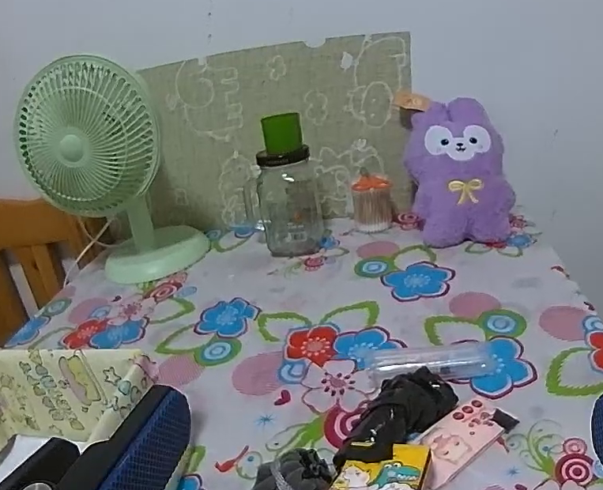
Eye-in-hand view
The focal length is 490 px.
So which is further, the pink case @ (465, 439) or the purple plush bunny @ (461, 174)?
Answer: the purple plush bunny
Which is farther away in this picture, the green cup @ (282, 133) or the yellow cartoon-print fabric box @ (23, 399)?
Answer: the green cup
Estimate how far from the lens the green desk fan @ (94, 154) is. No need to be exact.
Answer: 57 cm
distance camera pixel (15, 459)
No need to be exact.
Answer: 35 cm
In the actual world, the green cup @ (282, 133) is how far from the green desk fan @ (94, 154)? No need to be exact.
Answer: 25 cm
